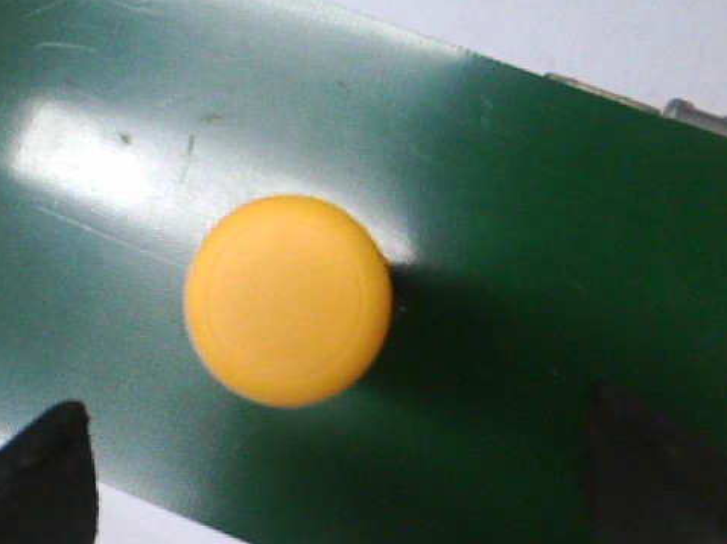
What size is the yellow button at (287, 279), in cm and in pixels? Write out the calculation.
Actual size ≈ 3.5 cm
Edges: (287, 196), (287, 406)
Size in pixels = 406 - 196 = 210 px
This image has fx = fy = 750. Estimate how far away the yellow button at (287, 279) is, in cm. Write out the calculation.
Depth = focal length · actual size / size in pixels = 750 · 3.5 / 210 = 12.5 cm
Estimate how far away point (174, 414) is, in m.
0.209
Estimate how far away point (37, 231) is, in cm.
21.5
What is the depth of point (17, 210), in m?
0.215
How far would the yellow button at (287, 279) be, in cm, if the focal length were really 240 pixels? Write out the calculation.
Depth = focal length · actual size / size in pixels = 240 · 3.5 / 210 = 4.0 cm
